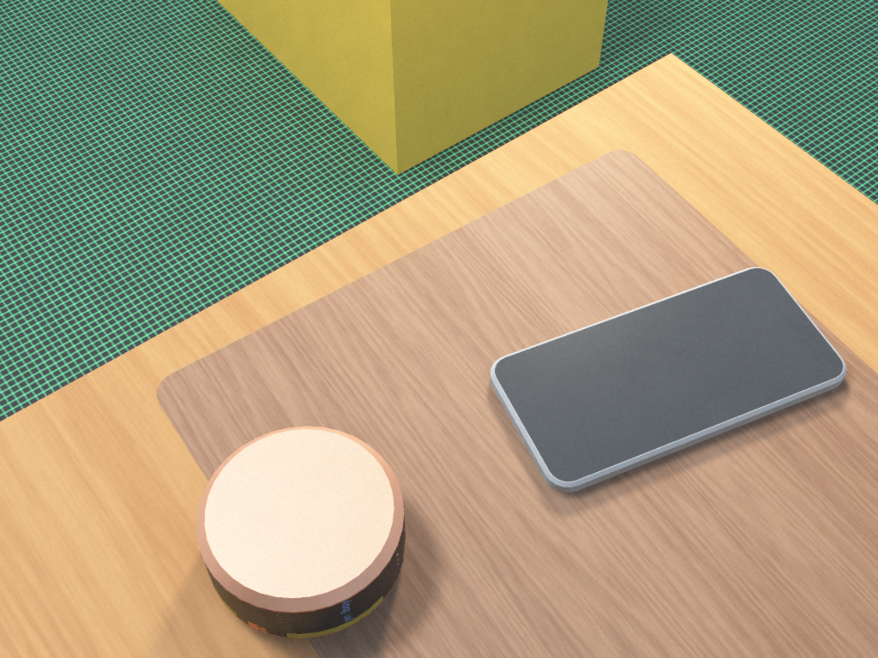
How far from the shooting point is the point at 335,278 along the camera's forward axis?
1.920 feet

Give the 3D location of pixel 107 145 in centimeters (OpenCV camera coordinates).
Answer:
(-55.0, -30.6, 189.8)

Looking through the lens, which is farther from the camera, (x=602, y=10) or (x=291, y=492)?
(x=602, y=10)

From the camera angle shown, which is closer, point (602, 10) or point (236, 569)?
point (236, 569)

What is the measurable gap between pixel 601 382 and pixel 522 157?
16.1 centimetres

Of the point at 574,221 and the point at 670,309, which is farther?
the point at 574,221

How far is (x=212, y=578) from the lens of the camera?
46.2 centimetres

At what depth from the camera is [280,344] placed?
55.9cm

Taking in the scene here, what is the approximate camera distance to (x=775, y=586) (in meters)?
0.483

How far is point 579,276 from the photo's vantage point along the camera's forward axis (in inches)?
23.05

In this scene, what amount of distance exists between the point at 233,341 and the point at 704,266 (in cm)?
24.2

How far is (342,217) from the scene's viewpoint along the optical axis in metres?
1.800

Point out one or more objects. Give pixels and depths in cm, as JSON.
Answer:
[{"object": "phone", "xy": [664, 377], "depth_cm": 53.7}]

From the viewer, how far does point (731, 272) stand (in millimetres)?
587

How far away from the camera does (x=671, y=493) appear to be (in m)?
0.510

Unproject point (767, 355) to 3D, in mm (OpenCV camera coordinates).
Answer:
(157, 13, 545)

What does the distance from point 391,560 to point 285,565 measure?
42 mm

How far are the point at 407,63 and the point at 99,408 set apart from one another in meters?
1.233
